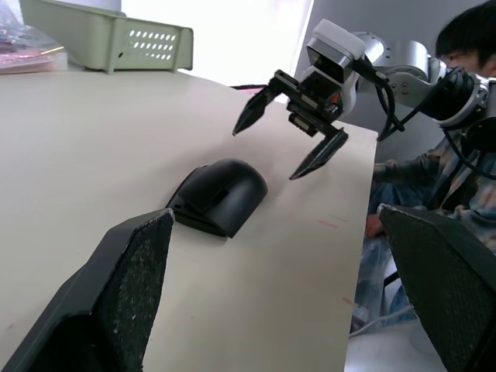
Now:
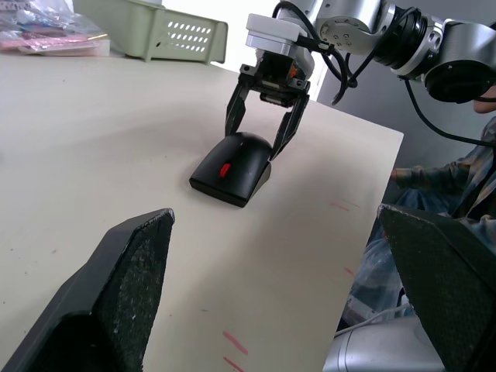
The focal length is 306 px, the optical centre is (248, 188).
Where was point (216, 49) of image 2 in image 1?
[182, 56]
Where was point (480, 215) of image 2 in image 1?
[454, 206]
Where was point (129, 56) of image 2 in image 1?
[90, 68]
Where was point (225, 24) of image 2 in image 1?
[190, 30]
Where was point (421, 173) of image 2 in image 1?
[395, 167]
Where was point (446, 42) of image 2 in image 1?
moved
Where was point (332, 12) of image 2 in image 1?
moved
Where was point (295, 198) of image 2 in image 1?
[282, 219]
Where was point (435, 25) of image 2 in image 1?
moved
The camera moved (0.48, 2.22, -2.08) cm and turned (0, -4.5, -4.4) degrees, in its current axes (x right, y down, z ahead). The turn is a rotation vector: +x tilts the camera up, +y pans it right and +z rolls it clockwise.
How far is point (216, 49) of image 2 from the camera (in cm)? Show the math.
In image 1: (182, 56)
Lens distortion: small
Without the rotation = (182, 56) rotated by (0, 4.5, 4.4) degrees = (217, 54)
Parallax in y = 54 - 49 = 5 px, too small to triangulate
Estimated depth ≈ 82.2 cm
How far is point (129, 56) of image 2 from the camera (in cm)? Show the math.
In image 1: (90, 68)
Lens distortion: small
Without the rotation = (90, 68) rotated by (0, 4.5, 4.4) degrees = (128, 62)
Parallax in y = 62 - 56 = 6 px, too small to triangulate
Estimated depth ≈ 68.3 cm
